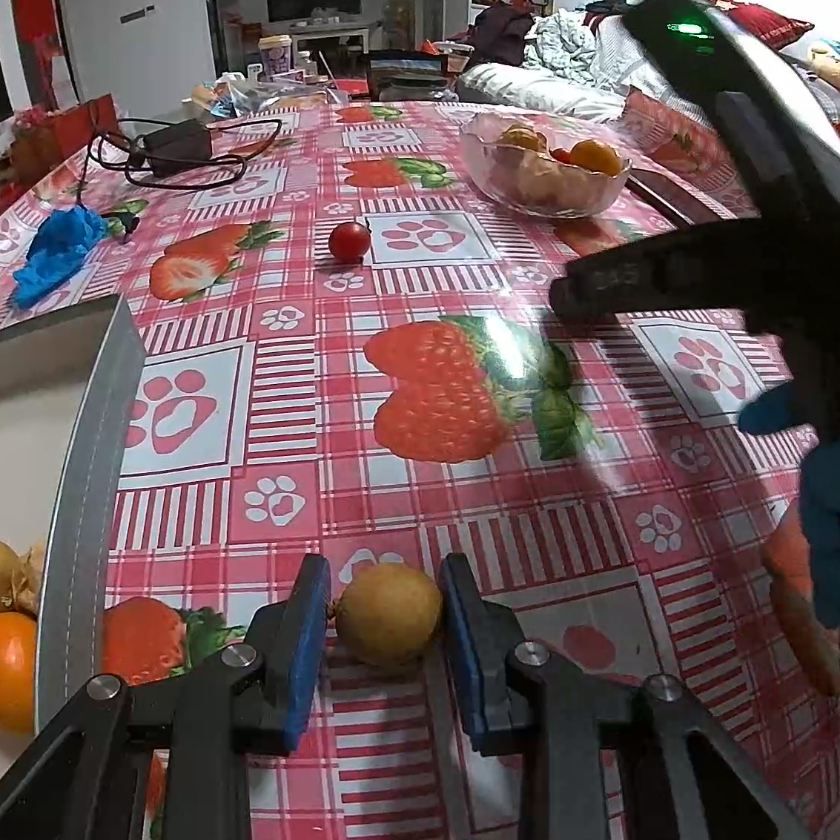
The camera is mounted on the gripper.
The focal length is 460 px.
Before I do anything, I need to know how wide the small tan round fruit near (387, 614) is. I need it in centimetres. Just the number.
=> 2.4
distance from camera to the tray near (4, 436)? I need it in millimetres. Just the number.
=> 158
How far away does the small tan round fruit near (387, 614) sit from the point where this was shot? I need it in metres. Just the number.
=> 0.099
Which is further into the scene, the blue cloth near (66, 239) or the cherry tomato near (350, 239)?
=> blue cloth
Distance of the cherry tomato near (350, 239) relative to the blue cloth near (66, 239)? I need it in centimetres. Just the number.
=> 22.3
